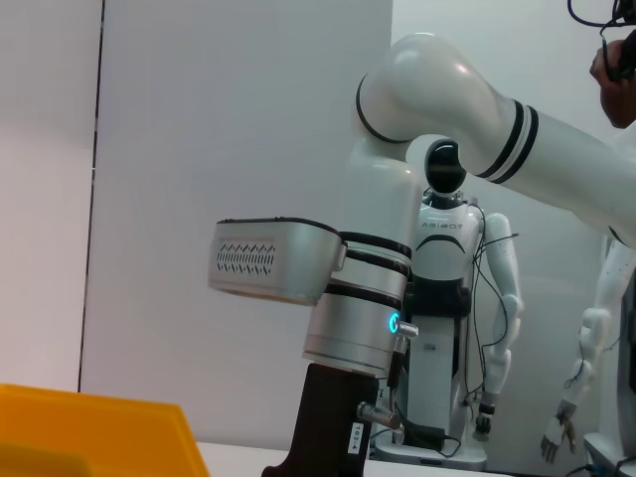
camera depth of the point at (264, 52): 82 cm
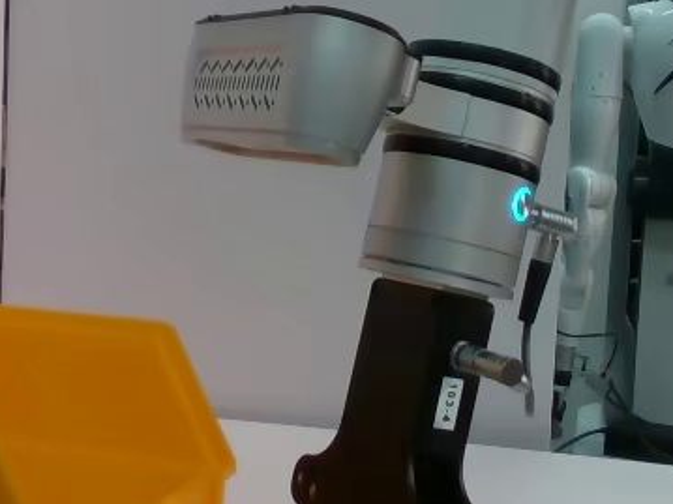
camera depth of the point at (495, 343): 77 cm
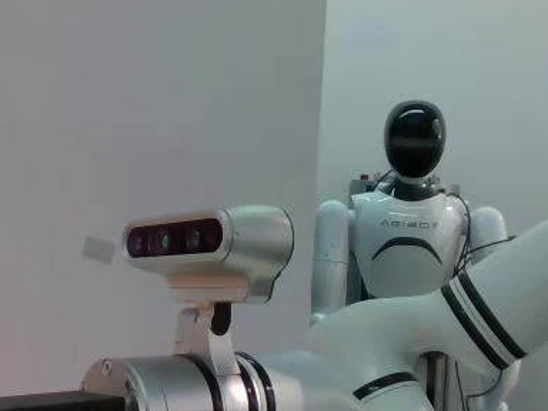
camera depth of the point at (401, 113): 218 cm
